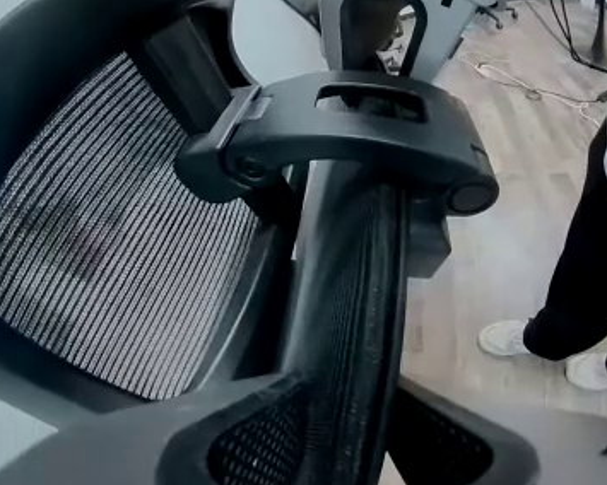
Depth-wise, which is further back, pixel <436, 50> or pixel <506, 171>? Reply in plain English. The more distant is pixel <506, 171>.
How far into the scene is pixel <512, 289>, counting from the camera? Reply in plain English. Depth: 27.4 inches.
Are the camera and pixel <522, 52> separated by more than 30 inches? yes
What's the length of the vector from pixel <522, 52> to pixel <553, 176>? Reply in plain English. It comes to 52.0 inches.
What's the camera depth reading for pixel <496, 308>? Reply in plain English. 27.5 inches or so.
